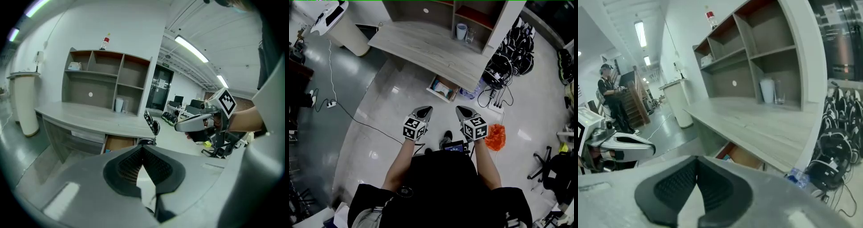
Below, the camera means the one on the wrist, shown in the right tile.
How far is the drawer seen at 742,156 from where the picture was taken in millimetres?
442 millimetres
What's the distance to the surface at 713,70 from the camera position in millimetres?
1000 millimetres
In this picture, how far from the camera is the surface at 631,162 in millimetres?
138 millimetres
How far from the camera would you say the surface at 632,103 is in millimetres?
2070 millimetres
